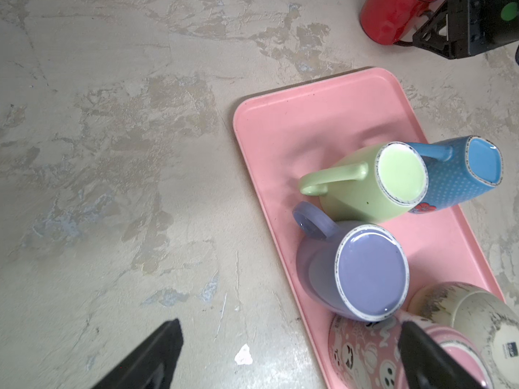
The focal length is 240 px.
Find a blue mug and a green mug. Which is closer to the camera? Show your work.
Blue mug: pixel (461, 161), depth: about 25.0 cm
Green mug: pixel (372, 186), depth: about 21.9 cm
Comparison: 21.9 < 25.0
Closer: green mug
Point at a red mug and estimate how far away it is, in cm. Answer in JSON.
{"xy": [411, 0], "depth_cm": 32.8}
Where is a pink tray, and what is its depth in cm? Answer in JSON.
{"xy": [300, 126], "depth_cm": 32.5}
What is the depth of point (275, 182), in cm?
29.7
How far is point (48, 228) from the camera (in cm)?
22.9
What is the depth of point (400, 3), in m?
0.337
